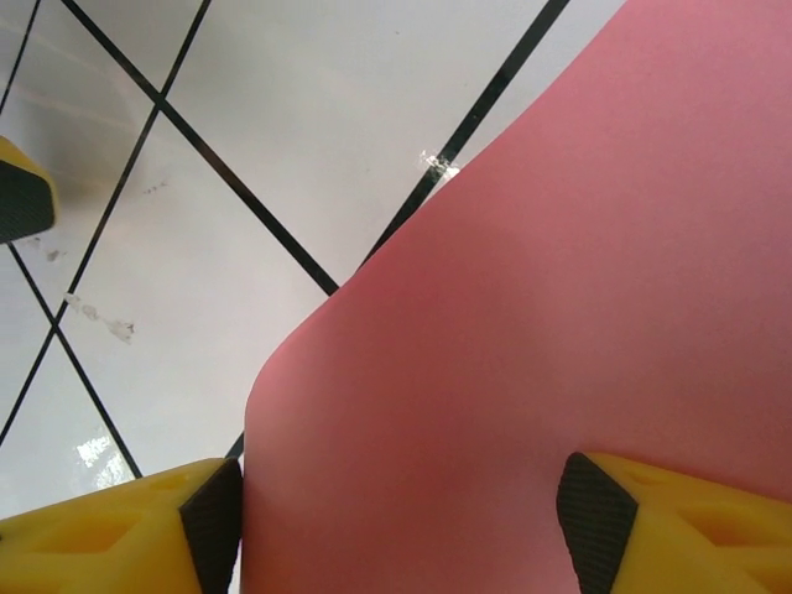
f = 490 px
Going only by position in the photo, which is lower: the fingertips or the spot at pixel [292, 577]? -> The spot at pixel [292, 577] is lower in the photo.
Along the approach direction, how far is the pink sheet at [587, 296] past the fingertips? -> 1.5 cm from the fingertips.
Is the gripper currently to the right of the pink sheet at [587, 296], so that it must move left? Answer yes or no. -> No
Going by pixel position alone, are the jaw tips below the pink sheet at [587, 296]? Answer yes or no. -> Yes.
